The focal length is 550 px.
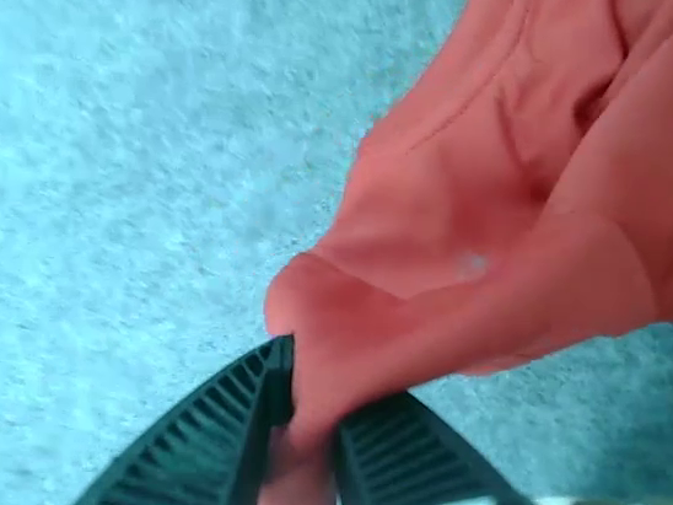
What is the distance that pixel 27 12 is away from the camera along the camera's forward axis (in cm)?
31.3

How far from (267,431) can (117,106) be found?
230 mm

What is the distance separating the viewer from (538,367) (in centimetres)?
21.1

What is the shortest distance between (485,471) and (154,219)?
0.753 feet

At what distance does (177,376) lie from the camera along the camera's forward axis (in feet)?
0.89

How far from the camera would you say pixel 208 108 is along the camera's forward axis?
268 mm

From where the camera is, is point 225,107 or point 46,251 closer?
point 225,107

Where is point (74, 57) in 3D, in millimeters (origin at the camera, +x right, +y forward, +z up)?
(-141, 300, 105)

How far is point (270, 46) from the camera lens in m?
0.26

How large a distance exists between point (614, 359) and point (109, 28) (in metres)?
0.28

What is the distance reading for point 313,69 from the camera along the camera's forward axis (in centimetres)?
24.8

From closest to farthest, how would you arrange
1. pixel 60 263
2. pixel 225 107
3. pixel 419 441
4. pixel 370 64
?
pixel 419 441, pixel 370 64, pixel 225 107, pixel 60 263

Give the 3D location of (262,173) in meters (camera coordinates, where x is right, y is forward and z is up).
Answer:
(-0.035, 0.257, 0.036)

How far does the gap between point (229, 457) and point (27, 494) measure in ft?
0.93

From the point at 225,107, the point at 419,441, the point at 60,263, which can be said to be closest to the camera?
the point at 419,441

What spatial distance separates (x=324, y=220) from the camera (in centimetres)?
24.5

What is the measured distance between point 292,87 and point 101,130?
0.11 meters

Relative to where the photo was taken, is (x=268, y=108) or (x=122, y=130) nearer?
(x=268, y=108)

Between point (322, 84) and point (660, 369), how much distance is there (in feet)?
0.57

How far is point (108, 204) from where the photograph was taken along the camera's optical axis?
0.29 metres

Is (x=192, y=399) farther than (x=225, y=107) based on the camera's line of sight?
No

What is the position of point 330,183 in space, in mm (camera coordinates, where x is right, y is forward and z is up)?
(-2, 244, 30)

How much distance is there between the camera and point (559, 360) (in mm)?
209
